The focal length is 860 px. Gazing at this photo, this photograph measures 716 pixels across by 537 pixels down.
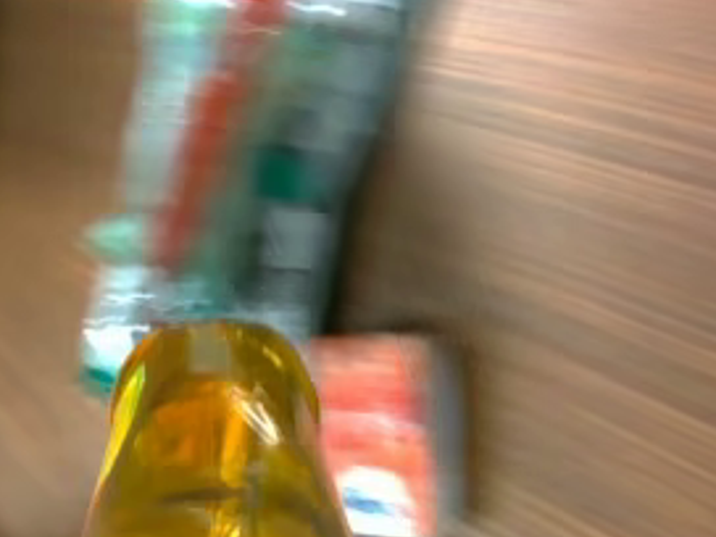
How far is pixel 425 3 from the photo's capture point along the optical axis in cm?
33.5

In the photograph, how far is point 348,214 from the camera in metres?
0.35

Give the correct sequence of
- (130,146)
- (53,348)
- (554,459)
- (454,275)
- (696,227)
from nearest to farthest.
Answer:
(696,227) → (554,459) → (454,275) → (130,146) → (53,348)

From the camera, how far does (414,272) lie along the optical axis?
1.093 ft

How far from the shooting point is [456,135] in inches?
12.79

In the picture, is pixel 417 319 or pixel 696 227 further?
pixel 417 319

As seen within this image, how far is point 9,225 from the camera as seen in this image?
20.16 inches

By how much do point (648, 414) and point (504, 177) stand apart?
0.305 ft

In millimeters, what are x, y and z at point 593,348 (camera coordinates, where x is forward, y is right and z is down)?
(291, 75, 27)

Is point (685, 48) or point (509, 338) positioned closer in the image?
point (685, 48)

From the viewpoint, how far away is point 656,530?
277 mm

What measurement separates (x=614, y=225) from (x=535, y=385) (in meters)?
0.06

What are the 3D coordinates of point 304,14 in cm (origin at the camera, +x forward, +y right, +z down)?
(35.4, -2.3, -10.1)

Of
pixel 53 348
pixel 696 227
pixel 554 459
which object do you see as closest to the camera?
pixel 696 227

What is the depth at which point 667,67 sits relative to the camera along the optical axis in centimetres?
28.3

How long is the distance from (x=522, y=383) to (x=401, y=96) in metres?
0.12

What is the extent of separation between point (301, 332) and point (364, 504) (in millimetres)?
74

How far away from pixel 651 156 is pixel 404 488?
134mm

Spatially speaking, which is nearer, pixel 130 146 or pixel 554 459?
pixel 554 459

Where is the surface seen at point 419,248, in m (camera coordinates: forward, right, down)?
(0.333, 0.022, -0.007)

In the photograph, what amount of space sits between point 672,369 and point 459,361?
0.240ft

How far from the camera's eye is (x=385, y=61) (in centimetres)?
33.9

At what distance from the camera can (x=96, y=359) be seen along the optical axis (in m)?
0.43
